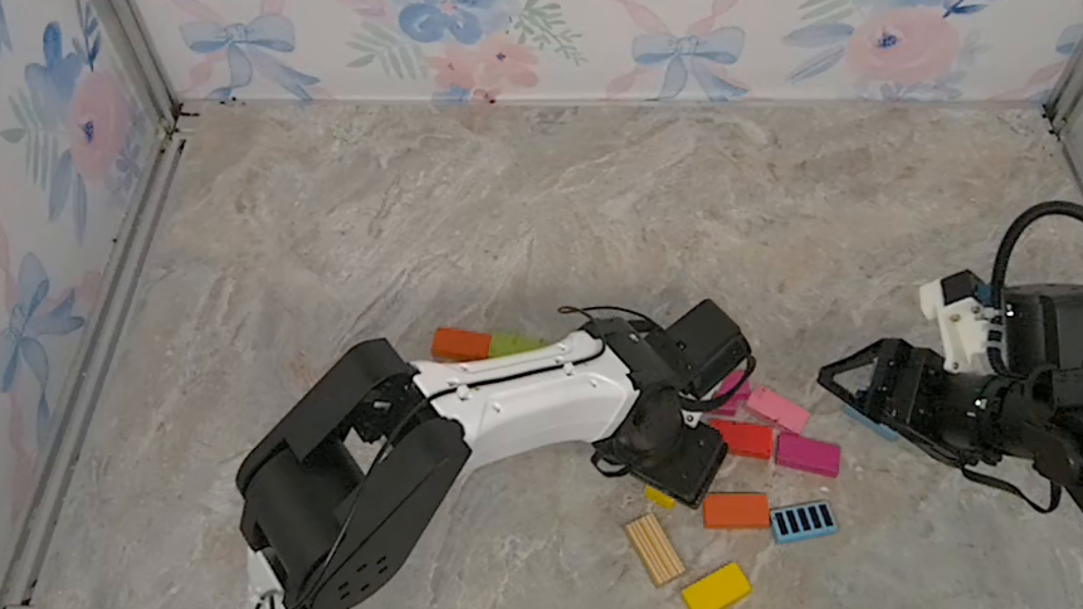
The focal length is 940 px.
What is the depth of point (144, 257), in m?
1.11
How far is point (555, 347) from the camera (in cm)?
63.8
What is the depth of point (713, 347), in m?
0.74
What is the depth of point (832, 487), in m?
0.92
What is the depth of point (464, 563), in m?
0.87
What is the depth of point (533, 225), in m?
1.12
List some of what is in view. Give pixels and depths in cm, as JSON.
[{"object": "striped natural wood block", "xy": [658, 555], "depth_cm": 86.1}, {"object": "yellow block", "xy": [730, 585], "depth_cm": 85.2}, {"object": "magenta block flat", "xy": [795, 449], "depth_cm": 93.5}, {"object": "blue slotted block", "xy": [814, 520], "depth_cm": 88.2}]
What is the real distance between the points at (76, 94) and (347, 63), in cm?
32.1
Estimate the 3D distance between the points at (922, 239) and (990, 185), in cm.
13.4
